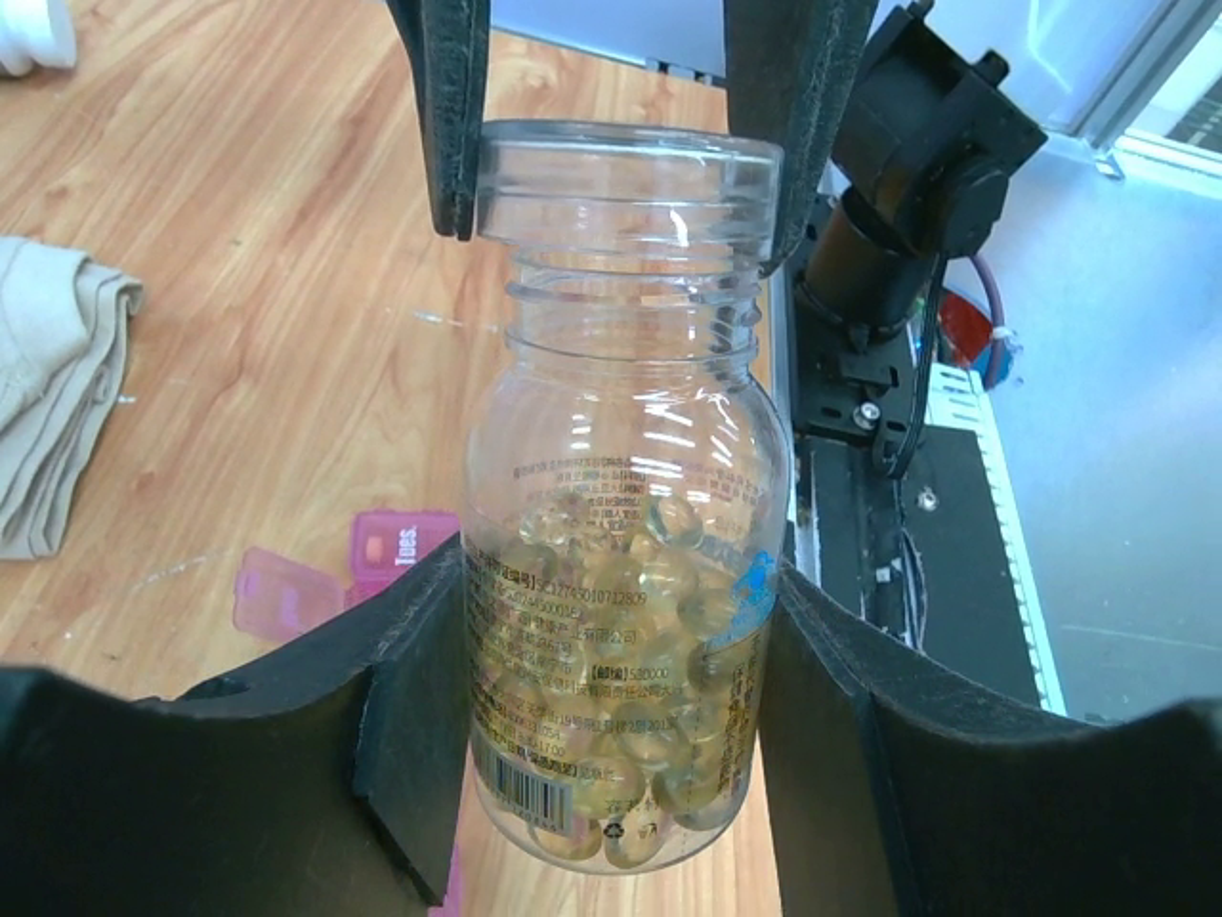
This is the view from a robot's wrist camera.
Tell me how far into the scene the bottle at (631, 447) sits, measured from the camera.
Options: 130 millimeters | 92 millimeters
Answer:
92 millimeters
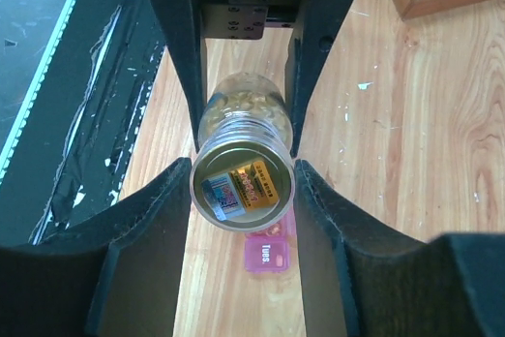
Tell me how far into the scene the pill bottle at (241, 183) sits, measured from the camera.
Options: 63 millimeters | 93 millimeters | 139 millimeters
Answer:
139 millimeters
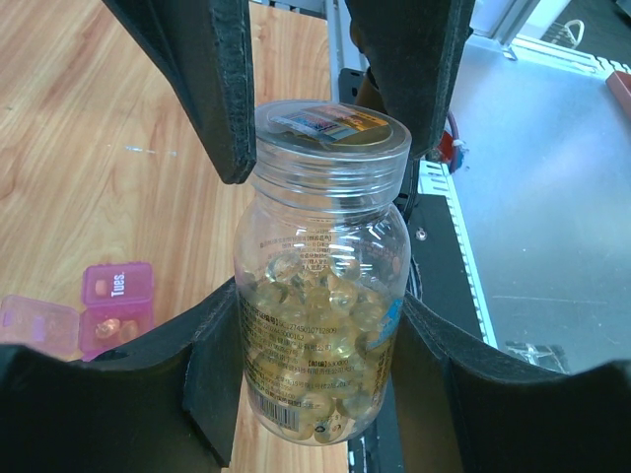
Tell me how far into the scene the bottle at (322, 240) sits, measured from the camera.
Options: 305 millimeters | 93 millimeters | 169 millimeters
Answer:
93 millimeters
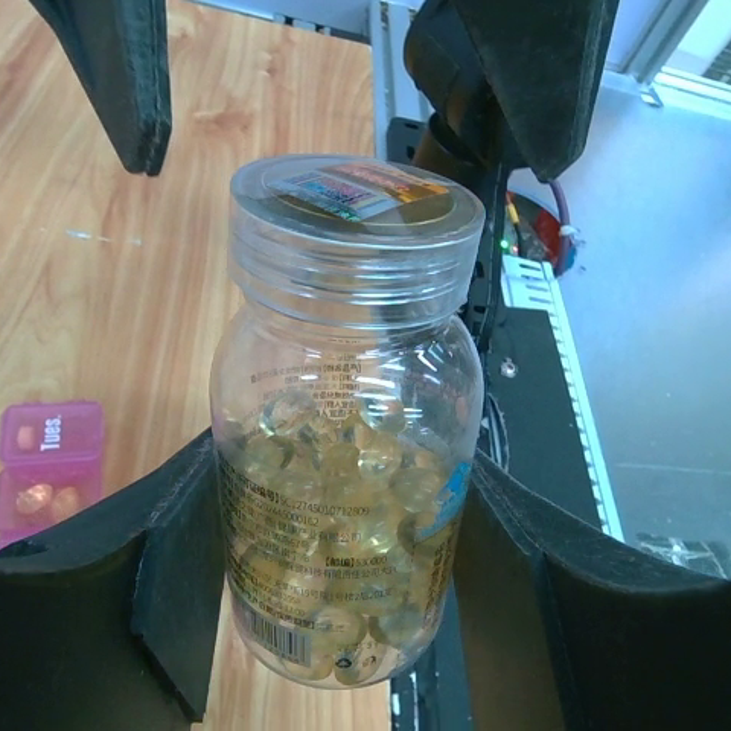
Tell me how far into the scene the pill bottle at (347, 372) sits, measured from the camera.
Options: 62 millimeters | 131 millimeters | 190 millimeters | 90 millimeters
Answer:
90 millimeters
